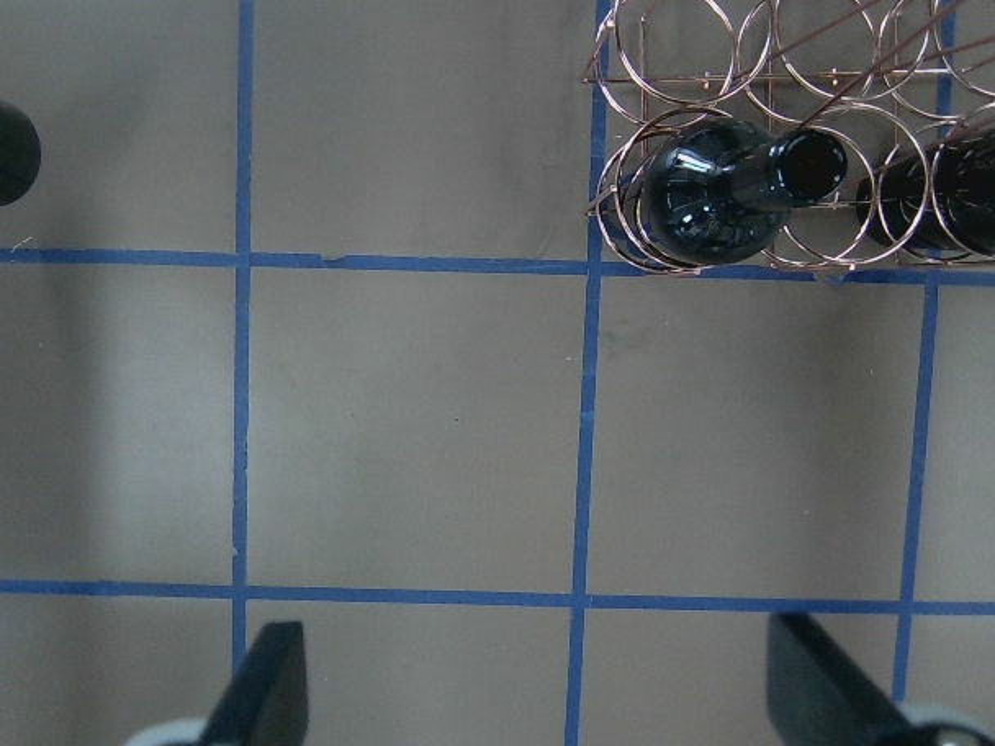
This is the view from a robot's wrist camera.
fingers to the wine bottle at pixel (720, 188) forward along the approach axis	18.9 cm
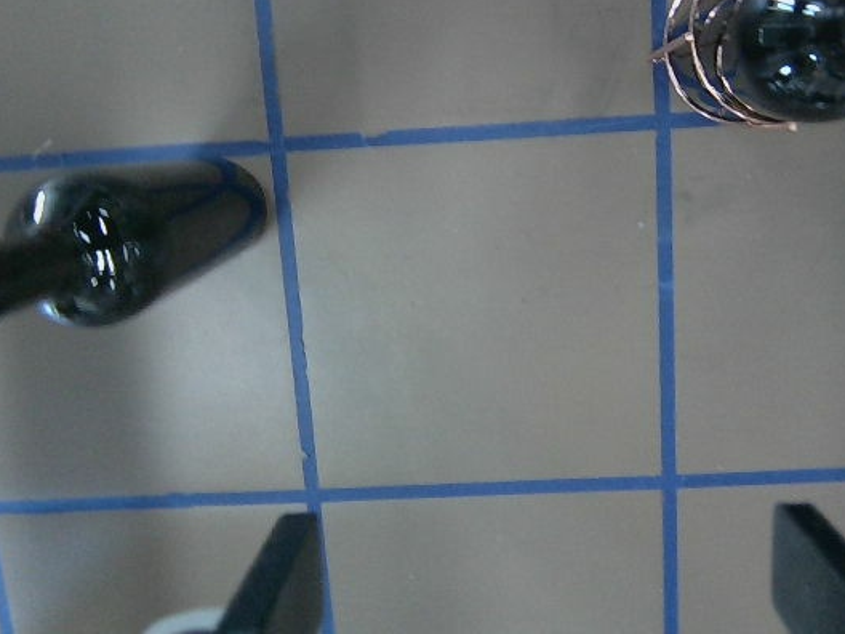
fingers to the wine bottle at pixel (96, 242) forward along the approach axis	16.1 cm
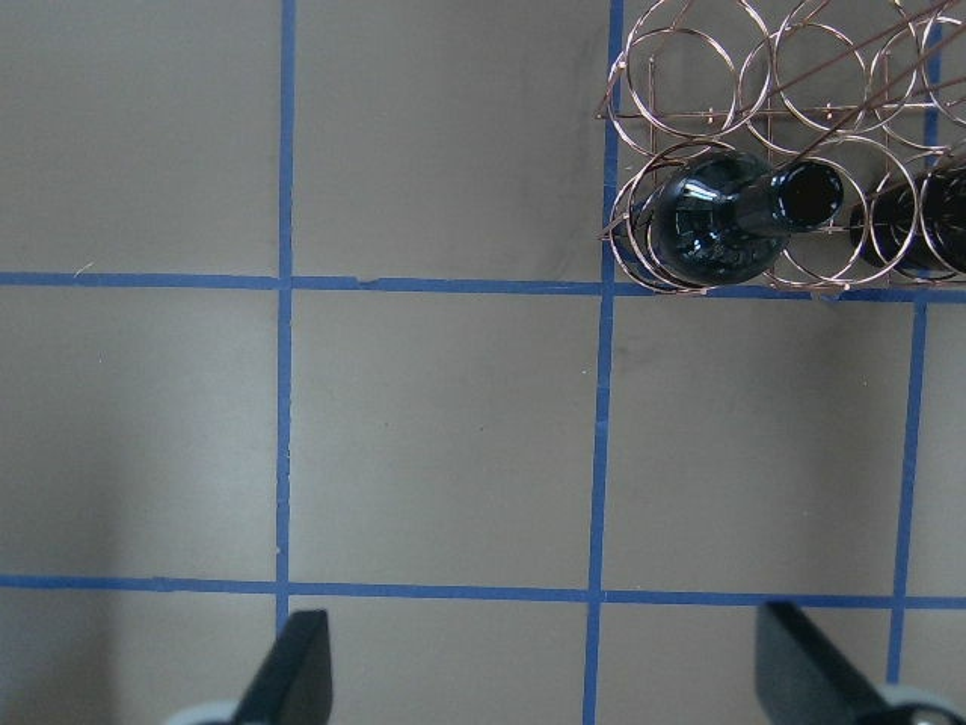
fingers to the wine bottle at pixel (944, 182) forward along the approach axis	25.3 cm
